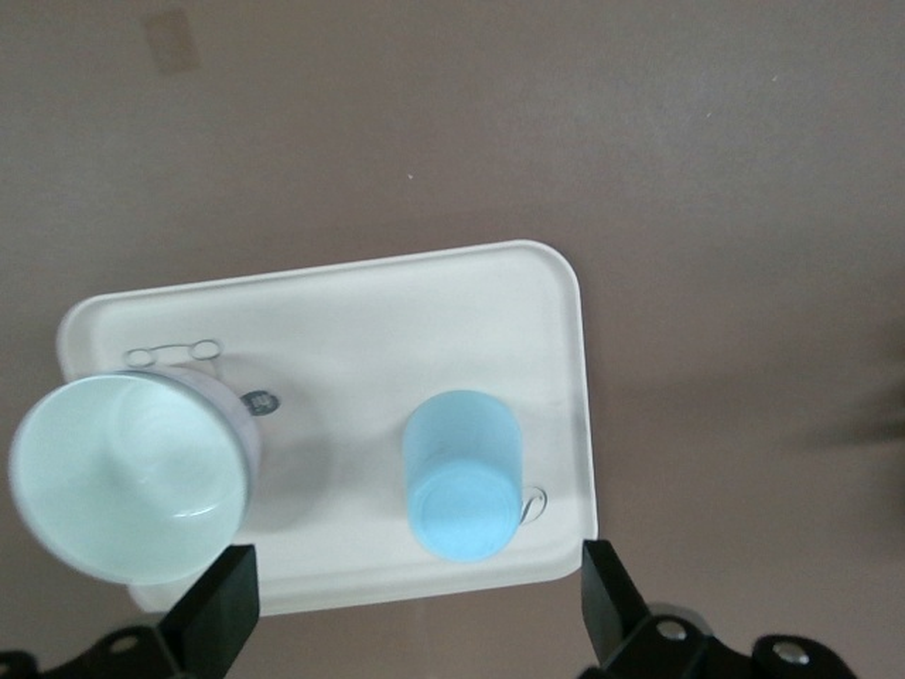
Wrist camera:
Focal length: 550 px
Where does the light blue cup at (463,437) lie vertically with respect to the gripper's line of approach, according to the wrist camera, in mm? Roughly is fine. Don't use digits.

three millimetres up

Is the light blue cup at (463,437) left or right of the robot hand?

right

How much does the wrist need to advance for the fingertips to be even with the light blue cup at (463,437), in mm? Roughly is fine. Don't use digits.

one hundred twenty-five millimetres

